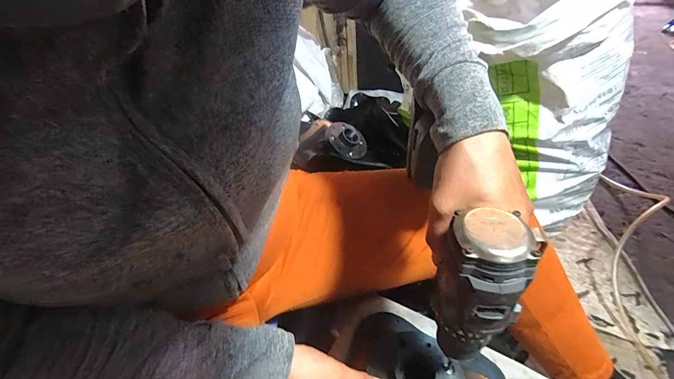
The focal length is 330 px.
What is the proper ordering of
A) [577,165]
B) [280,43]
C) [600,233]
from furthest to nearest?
1. [600,233]
2. [577,165]
3. [280,43]

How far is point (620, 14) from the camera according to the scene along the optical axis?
469mm

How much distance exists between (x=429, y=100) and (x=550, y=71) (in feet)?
1.135

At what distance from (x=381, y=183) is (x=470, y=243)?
0.294 meters

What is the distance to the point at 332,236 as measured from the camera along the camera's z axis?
0.471 m

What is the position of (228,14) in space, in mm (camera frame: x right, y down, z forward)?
(-61, -99, 188)

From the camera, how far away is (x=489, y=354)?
0.412 meters

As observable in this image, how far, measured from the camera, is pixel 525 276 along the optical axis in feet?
0.690

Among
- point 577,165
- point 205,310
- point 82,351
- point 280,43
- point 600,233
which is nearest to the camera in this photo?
point 280,43

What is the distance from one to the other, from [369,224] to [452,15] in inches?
11.85

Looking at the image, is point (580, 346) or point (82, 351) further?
point (580, 346)

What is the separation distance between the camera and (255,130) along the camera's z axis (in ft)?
0.687

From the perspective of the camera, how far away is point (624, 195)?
101.6 cm

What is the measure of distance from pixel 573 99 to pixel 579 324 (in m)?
0.345

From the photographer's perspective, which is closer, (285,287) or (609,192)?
(285,287)

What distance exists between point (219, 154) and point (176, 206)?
39mm

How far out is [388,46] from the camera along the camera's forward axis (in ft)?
1.109

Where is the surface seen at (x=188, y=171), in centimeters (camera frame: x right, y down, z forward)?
(-8.5, -1.0, 19.1)

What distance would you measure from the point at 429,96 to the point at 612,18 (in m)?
0.389

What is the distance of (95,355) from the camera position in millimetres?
255

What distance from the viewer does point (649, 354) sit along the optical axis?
2.109 feet

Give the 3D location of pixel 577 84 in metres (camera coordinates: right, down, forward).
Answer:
(0.381, -0.167, 0.528)

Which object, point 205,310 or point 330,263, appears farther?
point 330,263
